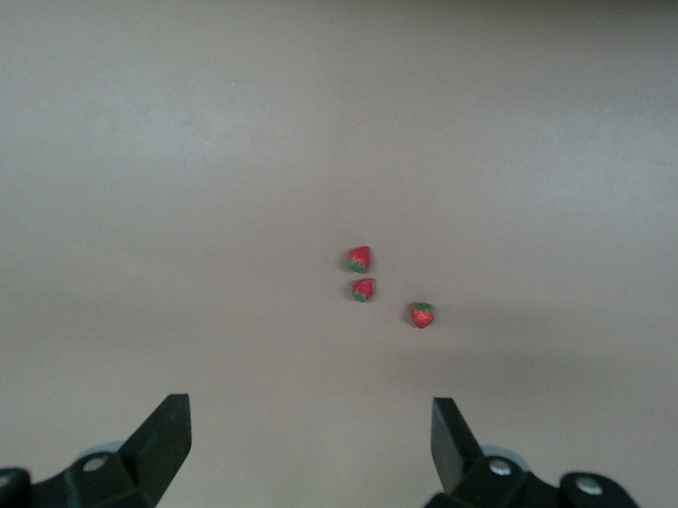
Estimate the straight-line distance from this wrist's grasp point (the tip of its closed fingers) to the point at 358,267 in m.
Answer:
0.41

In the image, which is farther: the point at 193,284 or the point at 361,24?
the point at 193,284

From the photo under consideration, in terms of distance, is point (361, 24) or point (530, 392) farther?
point (530, 392)

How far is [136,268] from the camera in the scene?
0.59 m

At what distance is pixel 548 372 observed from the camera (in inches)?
23.96

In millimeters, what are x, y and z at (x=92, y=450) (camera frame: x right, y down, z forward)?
(-392, 307, 639)

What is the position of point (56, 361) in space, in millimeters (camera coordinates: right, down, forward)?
(-432, 161, 616)

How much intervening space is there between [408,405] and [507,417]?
0.15 m

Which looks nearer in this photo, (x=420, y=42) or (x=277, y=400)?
(x=420, y=42)

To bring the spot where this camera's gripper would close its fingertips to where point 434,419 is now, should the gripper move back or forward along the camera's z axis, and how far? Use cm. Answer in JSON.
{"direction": "back", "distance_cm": 2.0}

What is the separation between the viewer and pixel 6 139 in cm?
56.5

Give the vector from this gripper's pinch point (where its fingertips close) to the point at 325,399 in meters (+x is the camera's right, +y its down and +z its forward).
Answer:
(-0.013, 0.159, 0.456)

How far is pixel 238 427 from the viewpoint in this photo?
2.065ft

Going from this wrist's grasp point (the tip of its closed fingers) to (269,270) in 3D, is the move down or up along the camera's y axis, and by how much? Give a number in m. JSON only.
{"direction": "up", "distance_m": 0.039}

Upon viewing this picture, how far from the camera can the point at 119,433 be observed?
0.63 meters

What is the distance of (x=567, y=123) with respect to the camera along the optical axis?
1.816 ft

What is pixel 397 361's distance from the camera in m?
0.61

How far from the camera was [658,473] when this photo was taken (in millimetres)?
630

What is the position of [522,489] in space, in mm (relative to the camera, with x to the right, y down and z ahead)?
(44, 57, 98)

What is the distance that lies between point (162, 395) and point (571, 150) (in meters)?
0.69

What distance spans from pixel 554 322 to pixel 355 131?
0.40 metres

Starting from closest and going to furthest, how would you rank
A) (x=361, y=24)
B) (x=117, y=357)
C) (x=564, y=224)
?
(x=361, y=24) → (x=564, y=224) → (x=117, y=357)

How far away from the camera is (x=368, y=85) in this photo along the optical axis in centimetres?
54.9

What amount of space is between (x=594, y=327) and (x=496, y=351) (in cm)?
14.8

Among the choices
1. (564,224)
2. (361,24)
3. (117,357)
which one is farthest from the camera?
(117,357)

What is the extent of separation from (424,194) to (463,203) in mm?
57

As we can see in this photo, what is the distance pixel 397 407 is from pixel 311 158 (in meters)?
0.39
